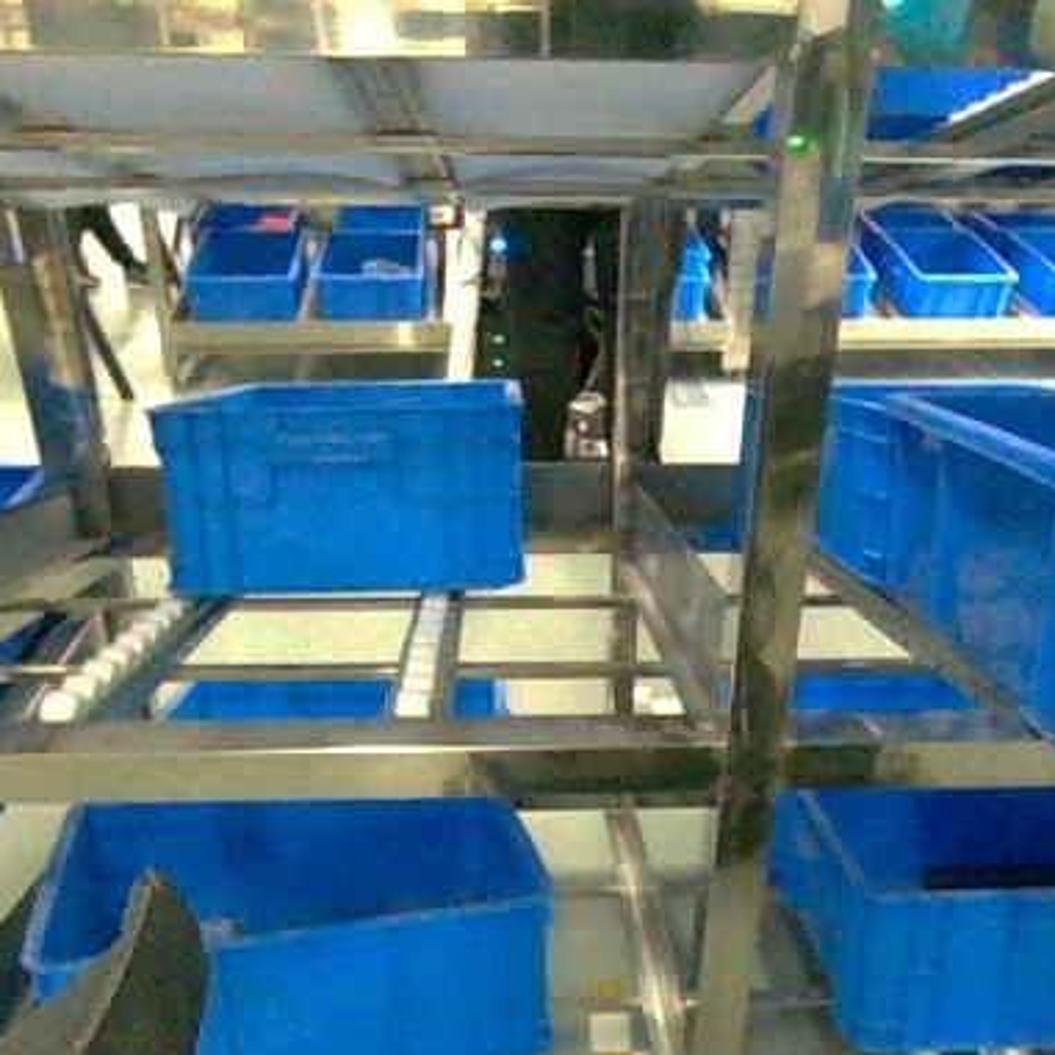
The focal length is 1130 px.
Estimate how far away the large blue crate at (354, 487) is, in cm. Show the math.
Physical size ≈ 30.0 cm
Edge pixels: (166, 492), (517, 484)
Apparent size = √((517 − 166)² + (492 − 484)²) = 351 px
Distance from the camera = focal length × physical size / apparent size = 1130 × 30.0 / 351 = 96.6 cm
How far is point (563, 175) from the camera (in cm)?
93.9
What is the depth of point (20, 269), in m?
1.190
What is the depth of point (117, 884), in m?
1.150
